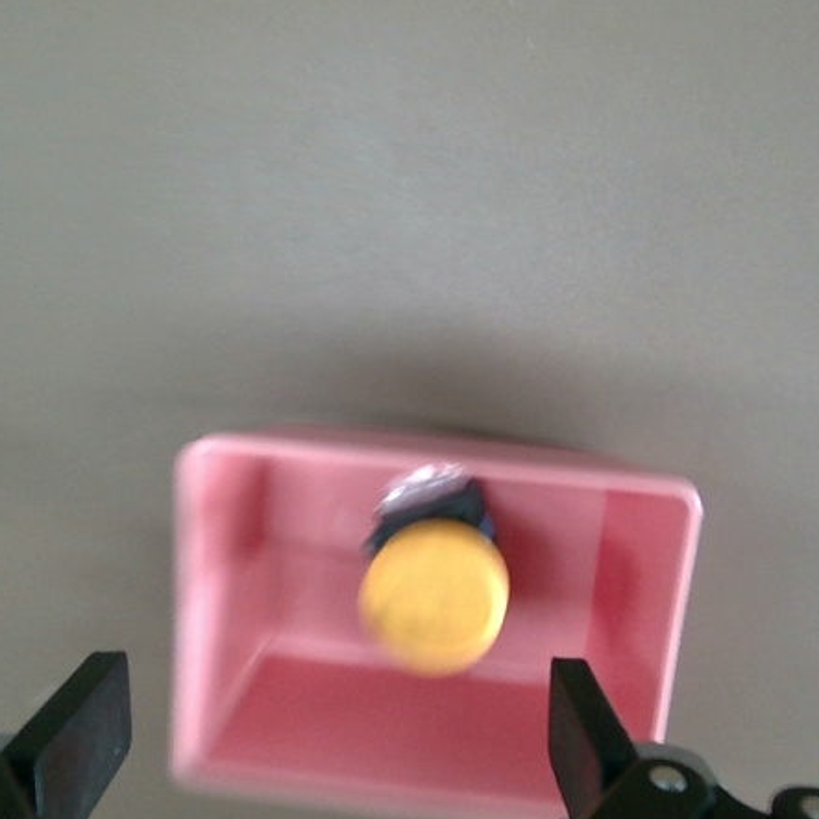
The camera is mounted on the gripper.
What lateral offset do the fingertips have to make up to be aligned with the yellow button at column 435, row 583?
right: 2.3 cm
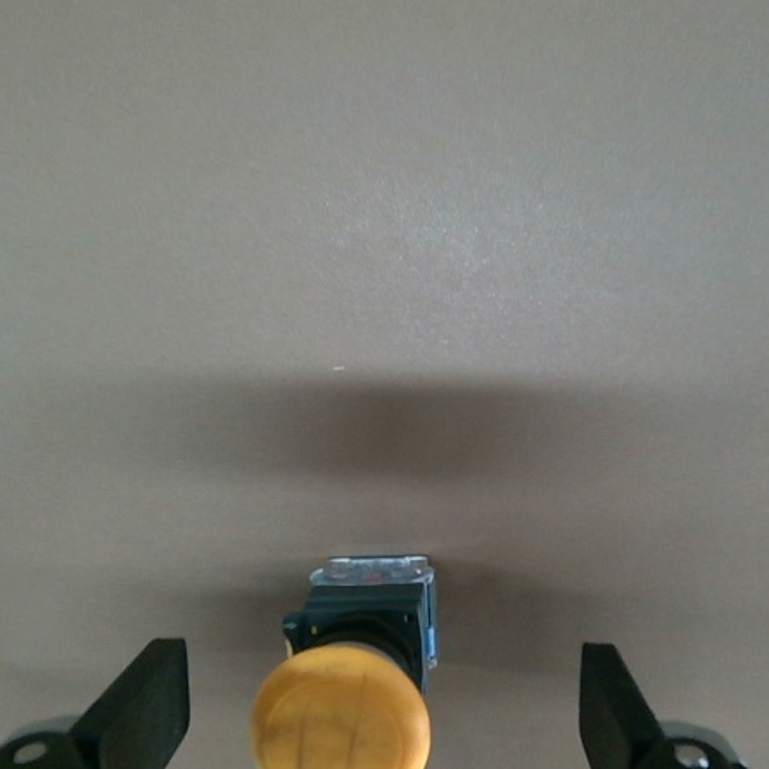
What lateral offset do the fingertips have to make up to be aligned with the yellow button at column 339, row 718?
left: 0.9 cm
